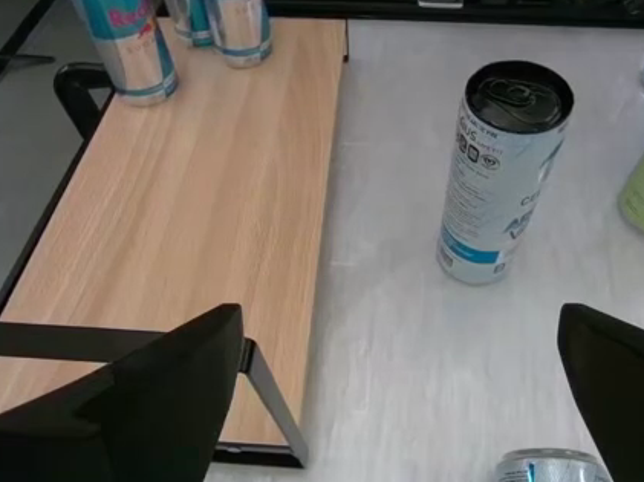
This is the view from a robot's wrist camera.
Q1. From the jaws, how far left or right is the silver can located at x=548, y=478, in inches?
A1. Just about 3.4in right.

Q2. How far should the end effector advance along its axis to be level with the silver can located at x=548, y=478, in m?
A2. Approx. 0.090m.

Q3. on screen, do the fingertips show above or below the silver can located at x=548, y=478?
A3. In the frame, the fingertips are above the silver can located at x=548, y=478.

